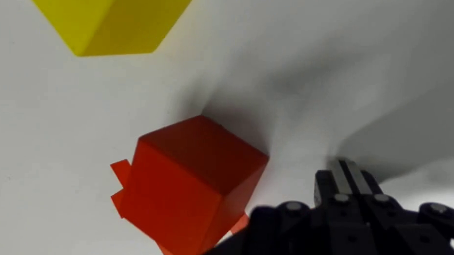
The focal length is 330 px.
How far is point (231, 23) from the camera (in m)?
0.172
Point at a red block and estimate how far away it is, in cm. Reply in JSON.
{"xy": [189, 181], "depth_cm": 14.5}
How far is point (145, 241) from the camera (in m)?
0.248
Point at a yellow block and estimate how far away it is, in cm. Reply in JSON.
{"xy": [111, 8], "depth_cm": 14.0}
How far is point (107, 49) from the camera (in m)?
0.163
